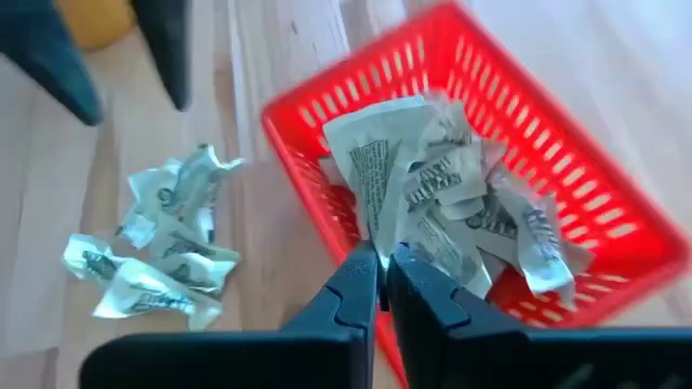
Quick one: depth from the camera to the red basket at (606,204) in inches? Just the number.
5.7
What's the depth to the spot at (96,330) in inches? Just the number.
8.6
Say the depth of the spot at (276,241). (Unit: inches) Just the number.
8.4
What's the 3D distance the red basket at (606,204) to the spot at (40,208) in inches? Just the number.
14.0
